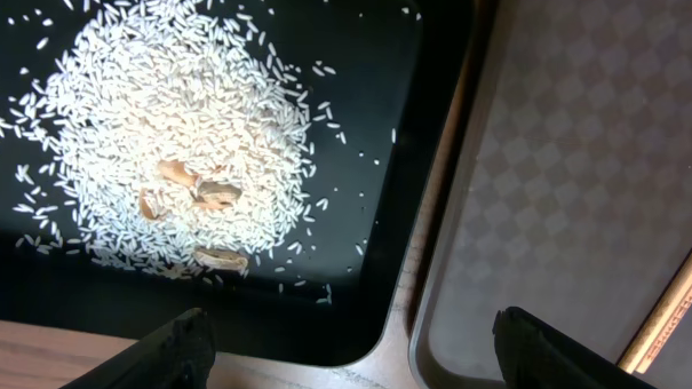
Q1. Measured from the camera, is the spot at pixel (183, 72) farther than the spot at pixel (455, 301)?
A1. no

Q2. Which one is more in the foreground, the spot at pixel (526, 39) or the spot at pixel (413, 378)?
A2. spot at pixel (526, 39)

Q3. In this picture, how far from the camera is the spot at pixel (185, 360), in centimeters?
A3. 8.1

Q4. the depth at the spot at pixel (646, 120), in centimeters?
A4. 19.2

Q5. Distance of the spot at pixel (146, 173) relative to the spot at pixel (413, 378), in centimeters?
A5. 19.8

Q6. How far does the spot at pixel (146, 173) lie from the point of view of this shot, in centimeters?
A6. 18.5

